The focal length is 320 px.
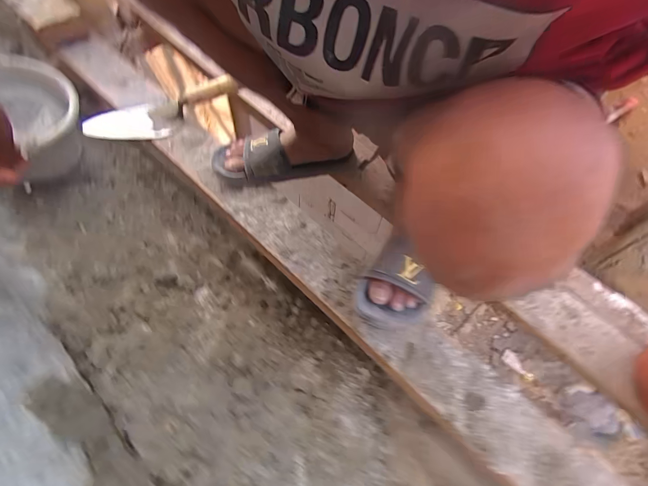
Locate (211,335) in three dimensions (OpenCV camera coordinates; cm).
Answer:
(-19.0, 15.7, 54.8)

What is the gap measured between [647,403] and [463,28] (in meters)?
0.578

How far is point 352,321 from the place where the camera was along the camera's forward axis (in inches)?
19.41

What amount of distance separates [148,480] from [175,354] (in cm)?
16.3

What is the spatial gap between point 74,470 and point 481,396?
47.6 cm

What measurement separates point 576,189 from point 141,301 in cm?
64.8

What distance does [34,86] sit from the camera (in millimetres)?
659

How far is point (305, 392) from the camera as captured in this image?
547 mm

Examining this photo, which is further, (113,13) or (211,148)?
(113,13)

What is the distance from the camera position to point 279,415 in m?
0.515

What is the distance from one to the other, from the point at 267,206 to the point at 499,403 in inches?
18.32

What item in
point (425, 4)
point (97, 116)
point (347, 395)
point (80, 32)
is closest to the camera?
point (425, 4)

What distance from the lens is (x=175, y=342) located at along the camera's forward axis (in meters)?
0.529

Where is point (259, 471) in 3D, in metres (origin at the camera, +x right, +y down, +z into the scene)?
(-0.091, 0.322, 0.455)

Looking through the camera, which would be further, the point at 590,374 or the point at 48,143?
the point at 48,143

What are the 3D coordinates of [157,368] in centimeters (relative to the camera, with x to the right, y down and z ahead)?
(-25.2, 18.9, 48.9)

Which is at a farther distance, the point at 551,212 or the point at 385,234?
the point at 385,234

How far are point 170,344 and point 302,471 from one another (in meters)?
0.279

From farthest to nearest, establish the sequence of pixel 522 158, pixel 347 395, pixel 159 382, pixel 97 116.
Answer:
1. pixel 97 116
2. pixel 347 395
3. pixel 159 382
4. pixel 522 158

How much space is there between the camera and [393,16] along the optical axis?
21.0 cm

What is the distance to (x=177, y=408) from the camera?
0.458 m

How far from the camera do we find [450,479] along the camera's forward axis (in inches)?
21.16

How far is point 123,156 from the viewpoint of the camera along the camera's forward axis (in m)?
0.781
